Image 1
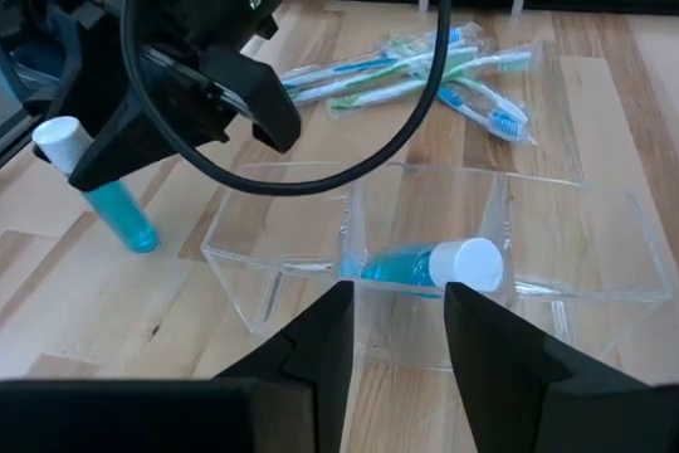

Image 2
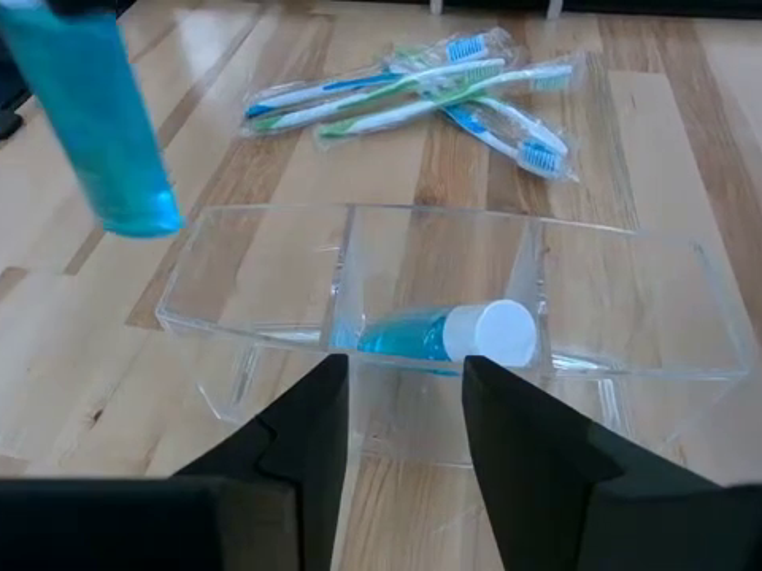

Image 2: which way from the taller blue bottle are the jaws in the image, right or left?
Right.

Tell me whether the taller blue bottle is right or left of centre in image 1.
Left.

